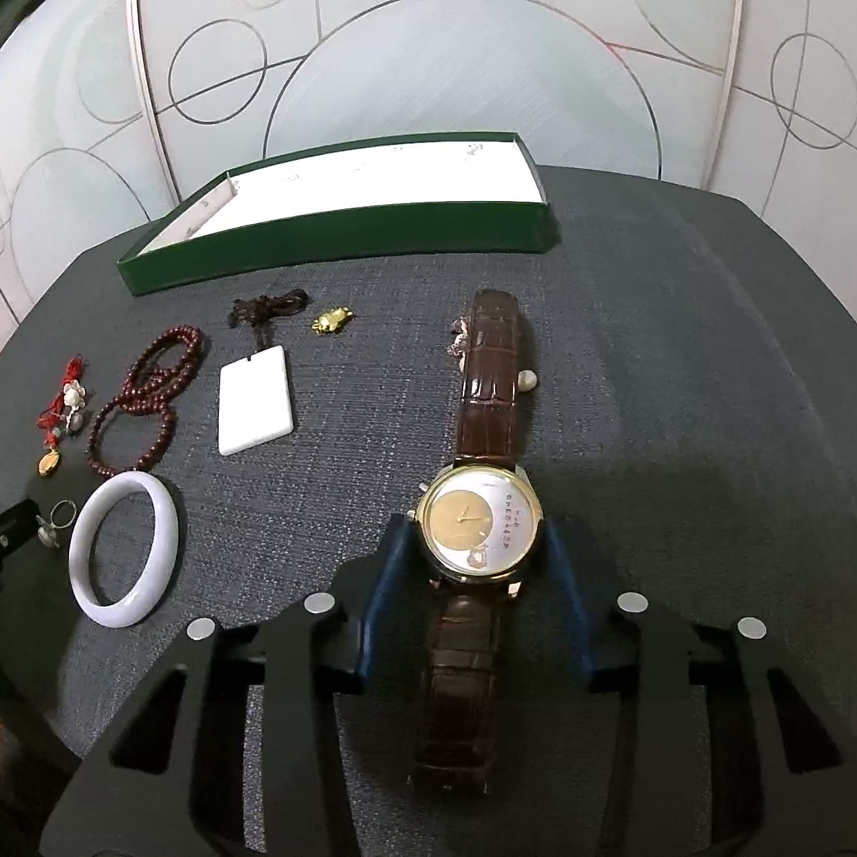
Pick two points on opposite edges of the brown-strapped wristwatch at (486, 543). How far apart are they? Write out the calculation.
Real size ≈ 3.2 cm
Opposite edges: (419, 530), (531, 553)
Size in the image = sqrt((531 - 419)^2 + (553 - 530)^2) = 114 px
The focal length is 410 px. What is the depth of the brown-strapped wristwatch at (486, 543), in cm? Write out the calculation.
Depth = focal length * real size / size in the image = 410 * 3.2 / 114 = 11.5 cm
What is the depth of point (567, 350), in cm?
18.2
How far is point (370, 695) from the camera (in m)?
0.097
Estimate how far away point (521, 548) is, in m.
0.110
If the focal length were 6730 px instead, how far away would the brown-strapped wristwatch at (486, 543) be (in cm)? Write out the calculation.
Depth = focal length * real size / size in the image = 6730 * 3.2 / 114 = 188.9 cm
